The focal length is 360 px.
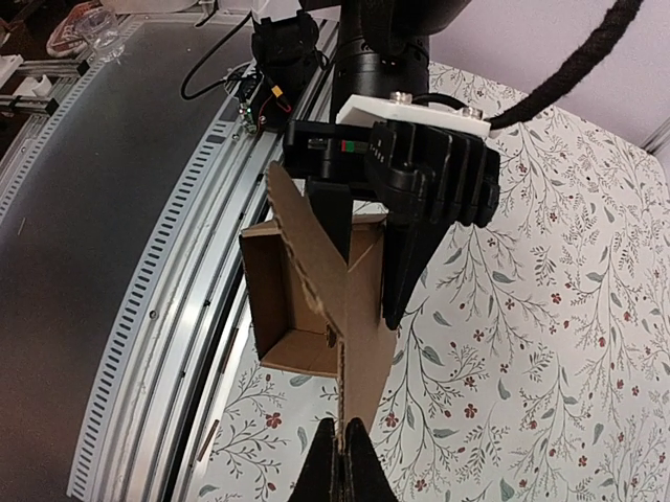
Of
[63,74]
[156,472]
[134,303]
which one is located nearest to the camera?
[156,472]

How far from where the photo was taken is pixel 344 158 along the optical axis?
163 millimetres

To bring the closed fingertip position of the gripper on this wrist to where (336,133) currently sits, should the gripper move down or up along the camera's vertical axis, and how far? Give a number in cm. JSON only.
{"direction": "up", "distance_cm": 10.7}

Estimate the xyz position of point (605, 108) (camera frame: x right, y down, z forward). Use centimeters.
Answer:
(56.5, -29.6, 56.2)

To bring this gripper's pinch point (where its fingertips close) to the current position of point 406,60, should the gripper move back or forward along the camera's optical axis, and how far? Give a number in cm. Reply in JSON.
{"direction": "forward", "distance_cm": 7.8}

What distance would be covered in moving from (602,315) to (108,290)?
0.693 metres

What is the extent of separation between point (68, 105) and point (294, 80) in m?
0.465

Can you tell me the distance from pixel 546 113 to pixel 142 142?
0.707 meters

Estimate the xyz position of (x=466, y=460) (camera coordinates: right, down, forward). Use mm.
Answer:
(152, 248, 349)

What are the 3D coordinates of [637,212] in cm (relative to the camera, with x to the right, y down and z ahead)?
(54.8, -6.6, 49.0)

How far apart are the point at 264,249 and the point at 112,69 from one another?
23.89 inches

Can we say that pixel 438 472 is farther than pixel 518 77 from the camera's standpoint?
No

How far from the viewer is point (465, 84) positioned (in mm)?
565

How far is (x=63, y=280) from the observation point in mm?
402

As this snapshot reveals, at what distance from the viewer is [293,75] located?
1.605 feet

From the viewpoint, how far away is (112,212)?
17.43 inches

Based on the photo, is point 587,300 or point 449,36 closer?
point 587,300

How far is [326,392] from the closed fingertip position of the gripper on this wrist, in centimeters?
30.4

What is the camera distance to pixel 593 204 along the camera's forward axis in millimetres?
488

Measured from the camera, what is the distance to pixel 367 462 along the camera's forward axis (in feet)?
0.224

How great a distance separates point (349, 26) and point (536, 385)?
1.445ft

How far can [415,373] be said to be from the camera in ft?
1.272

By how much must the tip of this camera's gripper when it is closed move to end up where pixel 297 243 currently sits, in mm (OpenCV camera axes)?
(-11, -54, 0)

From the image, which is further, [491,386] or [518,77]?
[518,77]

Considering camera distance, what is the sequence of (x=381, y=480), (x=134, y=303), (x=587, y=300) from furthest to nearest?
(x=587, y=300), (x=134, y=303), (x=381, y=480)

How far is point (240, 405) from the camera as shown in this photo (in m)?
0.366

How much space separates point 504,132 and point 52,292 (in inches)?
29.16
